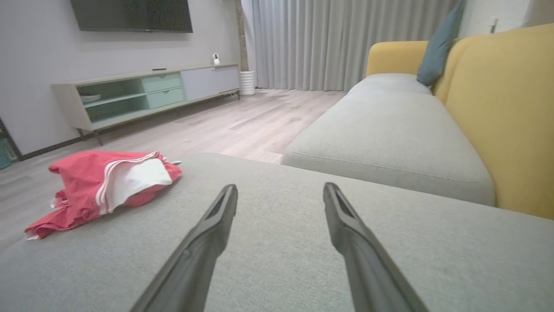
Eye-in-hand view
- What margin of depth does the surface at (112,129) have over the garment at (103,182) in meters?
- 1.82 m.
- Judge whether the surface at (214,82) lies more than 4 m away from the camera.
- No.
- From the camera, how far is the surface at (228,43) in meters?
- 3.21 m.
